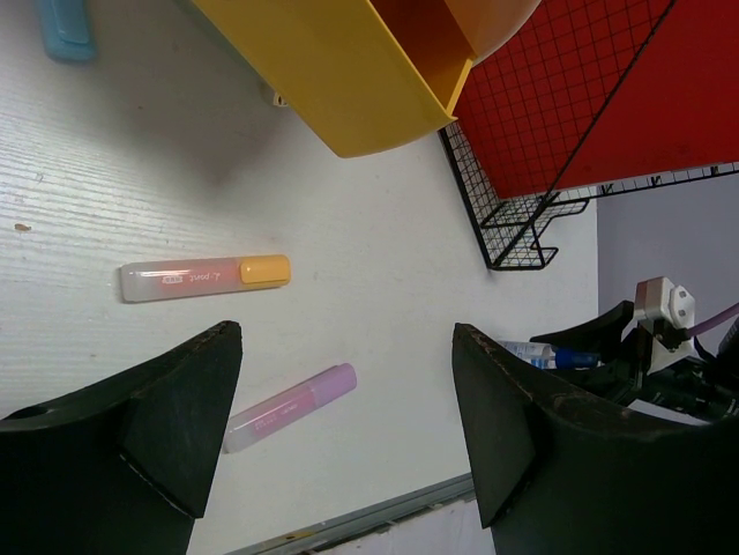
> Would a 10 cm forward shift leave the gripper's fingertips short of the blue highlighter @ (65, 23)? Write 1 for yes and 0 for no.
1
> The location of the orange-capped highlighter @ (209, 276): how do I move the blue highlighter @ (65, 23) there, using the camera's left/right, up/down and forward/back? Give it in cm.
6.1 cm right / 13.8 cm down / 5.7 cm forward
